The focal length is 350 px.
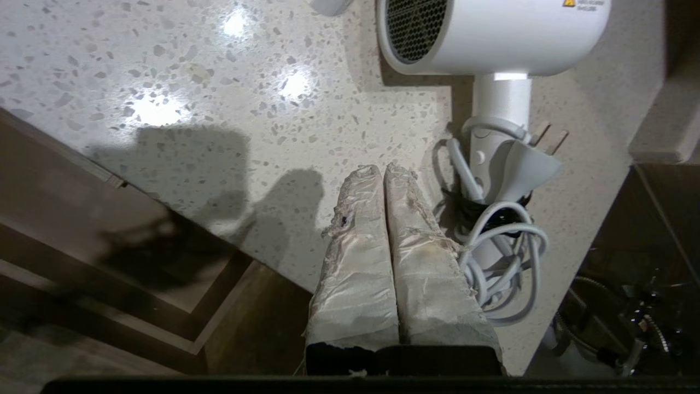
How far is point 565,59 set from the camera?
0.613ft

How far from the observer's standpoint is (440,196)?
24.5cm

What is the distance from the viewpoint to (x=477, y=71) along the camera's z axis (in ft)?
0.623

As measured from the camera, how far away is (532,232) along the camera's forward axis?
0.205 meters

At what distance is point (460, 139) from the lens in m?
0.244

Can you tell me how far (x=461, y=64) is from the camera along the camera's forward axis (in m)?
0.180

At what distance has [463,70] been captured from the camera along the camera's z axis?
0.615ft

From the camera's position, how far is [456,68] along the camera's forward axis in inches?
7.20

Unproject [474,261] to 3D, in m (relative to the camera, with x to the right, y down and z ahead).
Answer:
(0.075, 0.039, 0.216)

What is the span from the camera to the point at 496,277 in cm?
22.1
